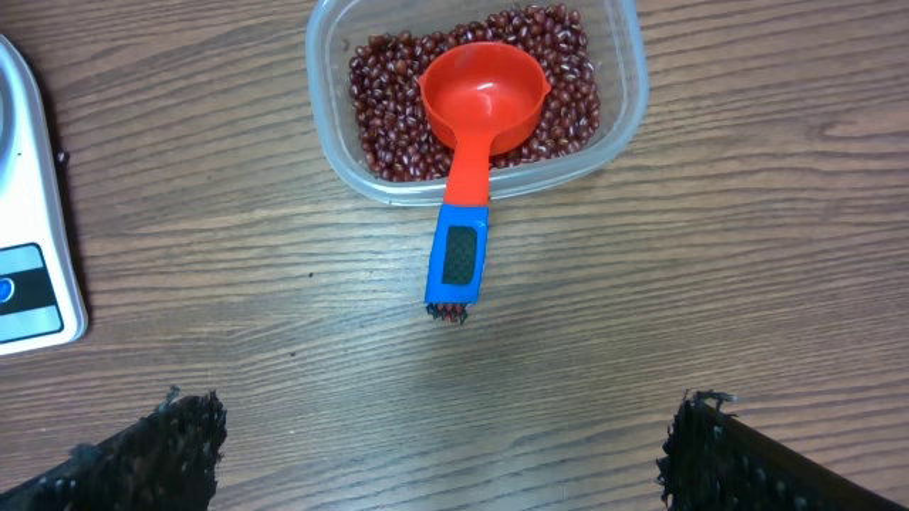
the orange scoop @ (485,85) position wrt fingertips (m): right by 0.018, then up by 0.049, then forward by 0.208
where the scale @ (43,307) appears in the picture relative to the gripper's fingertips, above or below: above
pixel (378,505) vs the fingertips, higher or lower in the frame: lower
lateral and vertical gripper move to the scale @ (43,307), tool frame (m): left by 0.248, then down by 0.073
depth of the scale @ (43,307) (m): 0.276
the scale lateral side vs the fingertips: left
